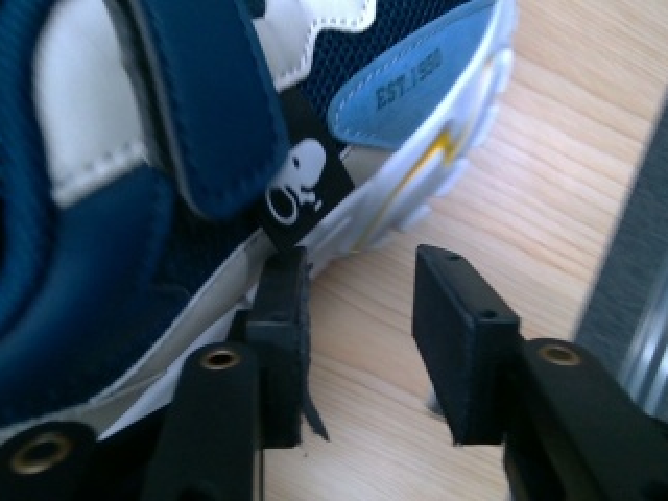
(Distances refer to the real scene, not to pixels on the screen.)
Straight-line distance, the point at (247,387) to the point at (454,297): 40 mm.
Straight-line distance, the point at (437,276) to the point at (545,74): 139 mm.
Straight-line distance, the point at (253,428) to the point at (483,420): 42 mm.
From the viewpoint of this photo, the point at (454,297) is 82 mm away.
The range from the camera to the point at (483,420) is 77 mm.
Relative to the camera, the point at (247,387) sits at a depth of 62 mm.
